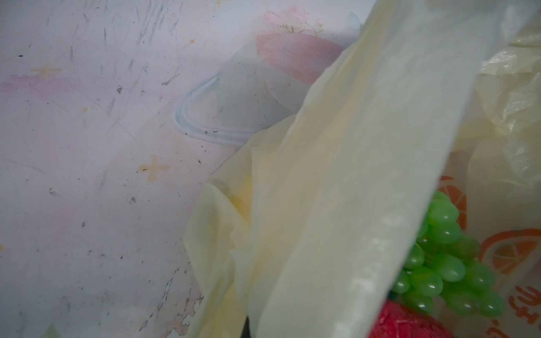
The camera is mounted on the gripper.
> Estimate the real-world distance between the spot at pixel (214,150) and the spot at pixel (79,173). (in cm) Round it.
11cm
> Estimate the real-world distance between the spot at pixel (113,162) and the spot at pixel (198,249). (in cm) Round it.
10cm
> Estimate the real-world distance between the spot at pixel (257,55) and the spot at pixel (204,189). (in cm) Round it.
15cm
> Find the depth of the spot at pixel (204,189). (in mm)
164mm
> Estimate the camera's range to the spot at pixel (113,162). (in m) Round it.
0.16m
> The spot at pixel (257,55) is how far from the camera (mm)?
216mm
